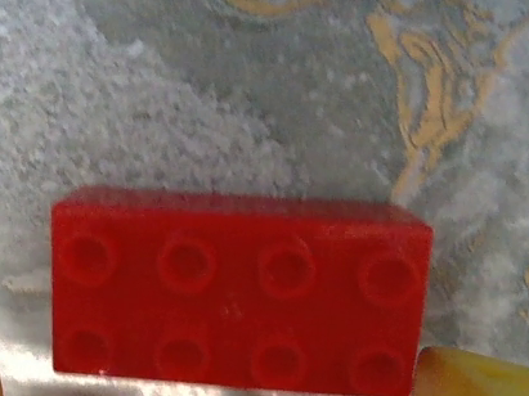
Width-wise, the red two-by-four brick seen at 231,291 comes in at 3.3 centimeters.
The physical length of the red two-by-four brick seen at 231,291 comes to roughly 6.3 centimeters.
